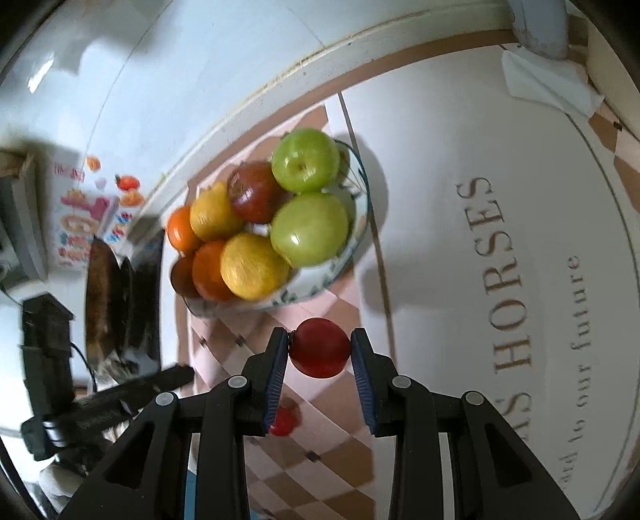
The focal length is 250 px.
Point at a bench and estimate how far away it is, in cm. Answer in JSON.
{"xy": [459, 223], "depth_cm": 15.7}
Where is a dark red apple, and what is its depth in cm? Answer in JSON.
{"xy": [255, 192], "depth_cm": 19.7}
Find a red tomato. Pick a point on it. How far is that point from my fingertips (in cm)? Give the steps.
Where the fingertips would meet: pixel (320, 340), depth ≈ 12.9 cm
Red tomato: pixel (319, 347), depth ≈ 11.1 cm
Forward = object depth - fingertip depth = 11.1 - 12.9 = -1.8 cm
Right of the fingertips ≈ -0.1 cm
Down from the fingertips ≈ -0.2 cm
Total distance = √(forward² + right² + down²) = √((-1.8)² + (-0.1)² + (-0.2)²) = 1.8 cm
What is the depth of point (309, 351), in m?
0.11
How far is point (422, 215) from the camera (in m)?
0.17
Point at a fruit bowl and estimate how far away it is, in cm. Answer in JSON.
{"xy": [352, 239], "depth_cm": 17.6}
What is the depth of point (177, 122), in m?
0.28
